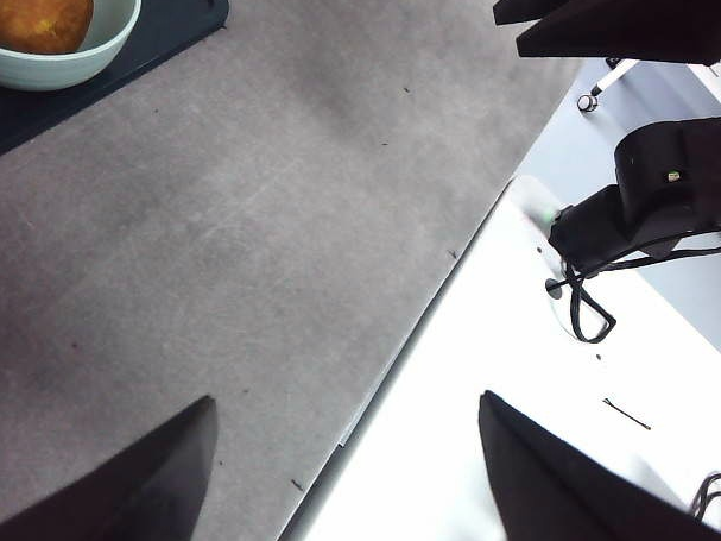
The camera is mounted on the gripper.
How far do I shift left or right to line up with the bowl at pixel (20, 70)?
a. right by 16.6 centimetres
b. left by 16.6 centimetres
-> b
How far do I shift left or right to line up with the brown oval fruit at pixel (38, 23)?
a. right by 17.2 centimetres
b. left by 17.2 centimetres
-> b
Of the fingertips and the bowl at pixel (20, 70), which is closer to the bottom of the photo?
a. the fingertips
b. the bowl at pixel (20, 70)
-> a
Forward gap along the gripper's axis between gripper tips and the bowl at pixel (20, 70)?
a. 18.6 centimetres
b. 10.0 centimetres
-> a
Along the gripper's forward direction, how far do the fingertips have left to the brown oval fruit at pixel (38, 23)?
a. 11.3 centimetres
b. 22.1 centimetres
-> b
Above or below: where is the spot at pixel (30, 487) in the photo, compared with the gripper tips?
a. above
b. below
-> b
